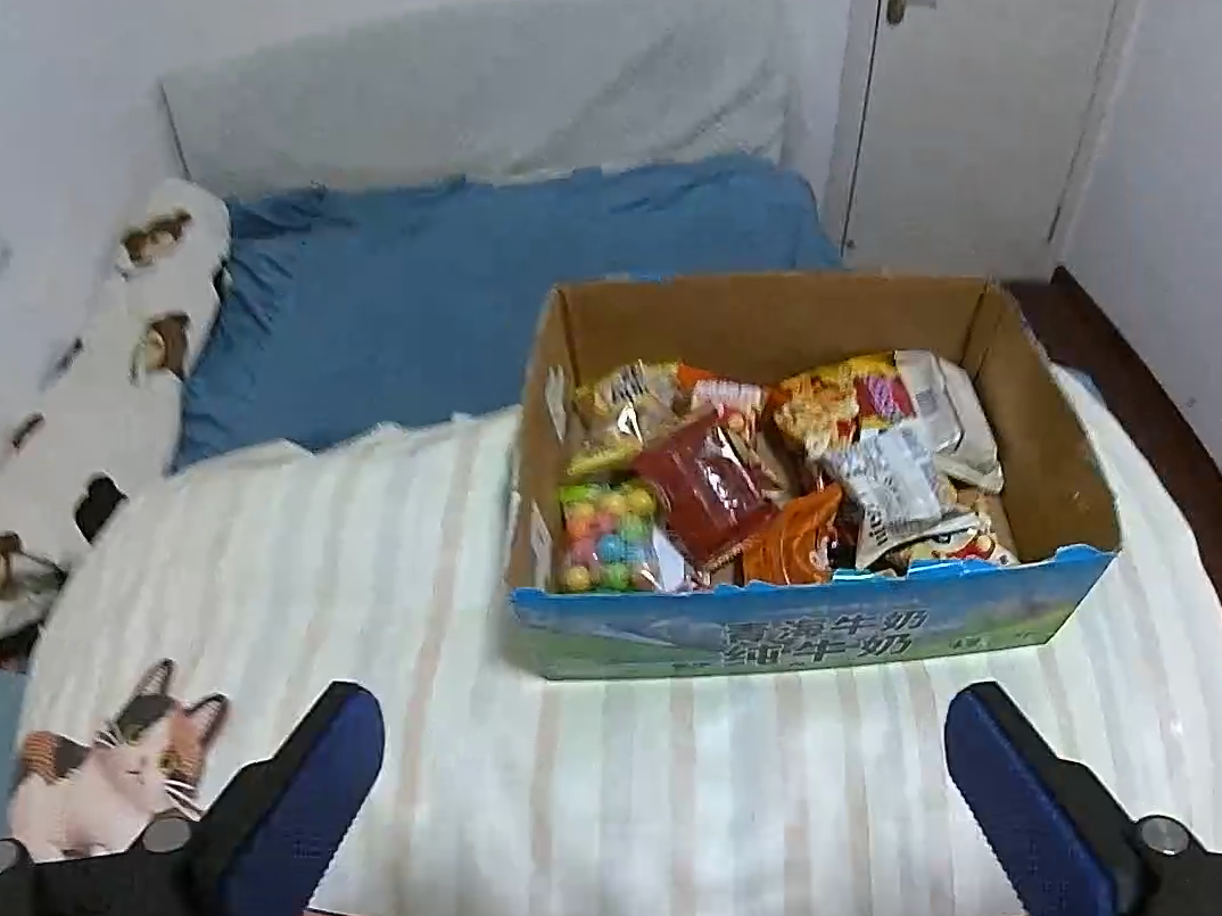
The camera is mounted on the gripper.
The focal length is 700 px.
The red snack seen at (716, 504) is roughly 6.3 centimeters across.
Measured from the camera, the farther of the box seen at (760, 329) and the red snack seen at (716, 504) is the box.
